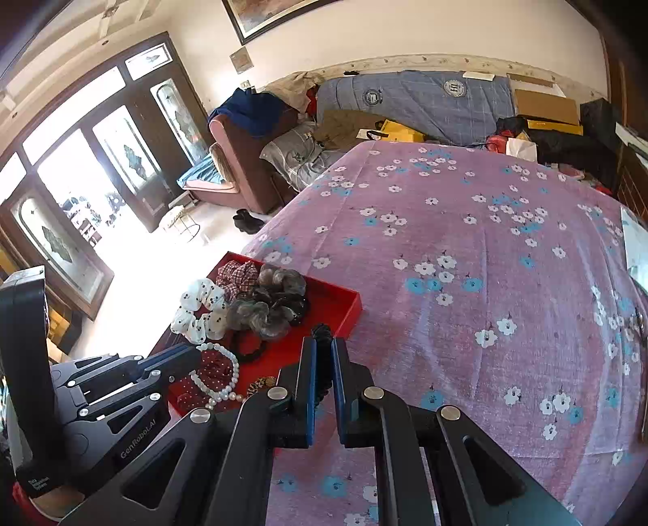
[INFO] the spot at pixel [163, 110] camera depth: 89.4 in
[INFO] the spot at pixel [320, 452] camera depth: 8.1 in
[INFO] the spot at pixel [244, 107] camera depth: 52.1 in
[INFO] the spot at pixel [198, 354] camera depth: 7.1 in
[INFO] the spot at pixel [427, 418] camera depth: 2.7 in
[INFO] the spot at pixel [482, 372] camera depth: 8.1 in
